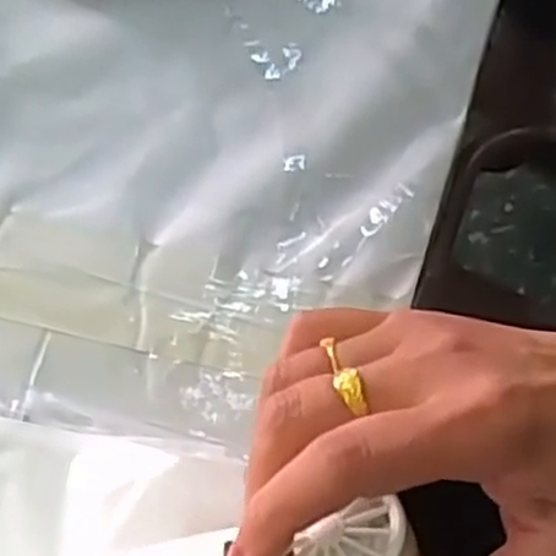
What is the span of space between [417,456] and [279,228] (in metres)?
0.160

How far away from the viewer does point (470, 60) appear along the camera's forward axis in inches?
16.92

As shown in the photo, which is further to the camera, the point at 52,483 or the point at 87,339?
the point at 87,339

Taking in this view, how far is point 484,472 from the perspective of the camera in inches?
9.97

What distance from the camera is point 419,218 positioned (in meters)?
0.390

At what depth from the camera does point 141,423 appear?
34.0cm

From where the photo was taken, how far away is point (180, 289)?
1.222 ft

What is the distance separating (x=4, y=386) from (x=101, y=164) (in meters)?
0.110

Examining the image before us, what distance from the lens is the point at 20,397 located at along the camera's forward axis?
0.345 meters

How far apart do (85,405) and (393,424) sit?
14.2 centimetres

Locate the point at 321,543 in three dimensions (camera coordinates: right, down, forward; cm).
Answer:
(1.3, 7.9, 26.1)

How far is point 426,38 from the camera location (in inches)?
17.16

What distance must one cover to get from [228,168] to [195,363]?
3.69 inches

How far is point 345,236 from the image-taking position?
1.254 feet

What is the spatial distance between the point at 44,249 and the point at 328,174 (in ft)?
0.408

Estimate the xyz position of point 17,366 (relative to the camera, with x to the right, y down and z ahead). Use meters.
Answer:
(-0.103, 0.035, 0.353)

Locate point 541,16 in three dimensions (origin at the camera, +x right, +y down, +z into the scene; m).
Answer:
(0.212, -0.205, 0.782)

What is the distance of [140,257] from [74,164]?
0.056m

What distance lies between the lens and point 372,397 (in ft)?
0.882
